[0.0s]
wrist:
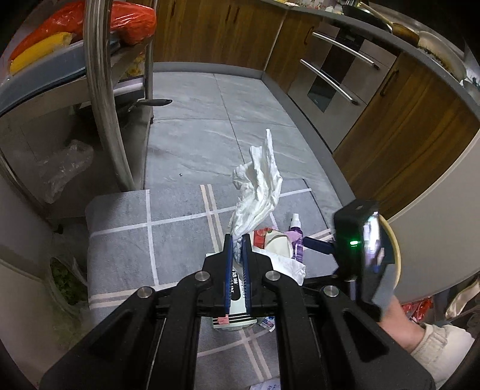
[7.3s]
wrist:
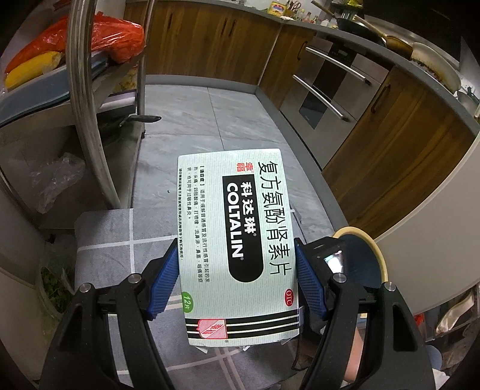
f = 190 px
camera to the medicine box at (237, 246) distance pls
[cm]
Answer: roughly 10.1 centimeters
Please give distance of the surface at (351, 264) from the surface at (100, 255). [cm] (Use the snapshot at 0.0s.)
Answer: roughly 36.4 centimeters
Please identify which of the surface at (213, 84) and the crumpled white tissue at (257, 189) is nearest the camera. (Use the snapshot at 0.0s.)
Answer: the crumpled white tissue at (257, 189)
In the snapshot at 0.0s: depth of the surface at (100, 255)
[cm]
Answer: roughly 24.7 centimeters
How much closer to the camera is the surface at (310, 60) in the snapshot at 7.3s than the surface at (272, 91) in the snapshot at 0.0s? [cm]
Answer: 50.3 centimeters
